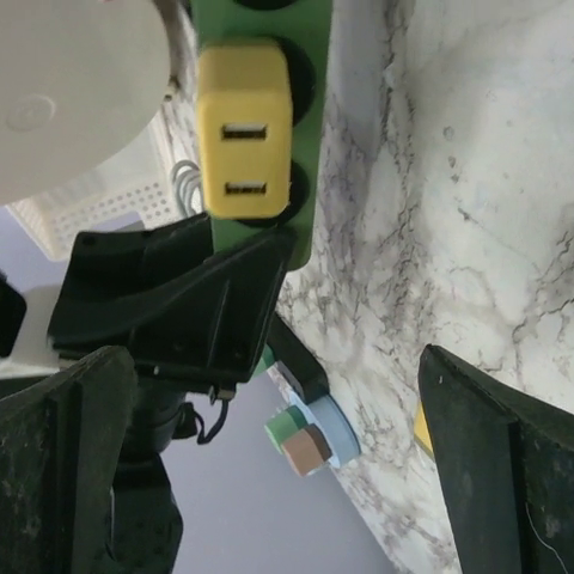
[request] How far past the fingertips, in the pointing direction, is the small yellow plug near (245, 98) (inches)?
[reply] Roughly 1.8in
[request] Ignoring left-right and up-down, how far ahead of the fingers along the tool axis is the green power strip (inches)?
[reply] Roughly 3.7in
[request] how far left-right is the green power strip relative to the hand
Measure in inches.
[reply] 0.4in to the right
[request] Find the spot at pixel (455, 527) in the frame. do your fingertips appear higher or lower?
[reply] Higher
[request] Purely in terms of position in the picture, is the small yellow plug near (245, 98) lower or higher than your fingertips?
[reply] Higher
